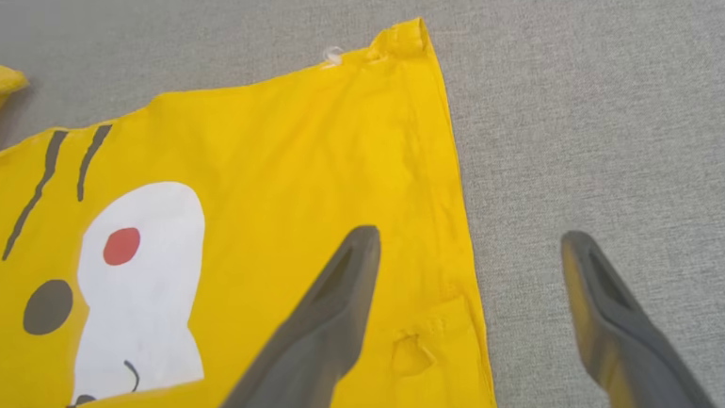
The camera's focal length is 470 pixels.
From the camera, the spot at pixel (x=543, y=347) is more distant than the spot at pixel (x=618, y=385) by 12.3 cm.
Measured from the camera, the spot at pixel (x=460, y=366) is 19.4 cm away.
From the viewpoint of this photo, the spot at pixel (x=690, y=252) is 18.2 cm away.
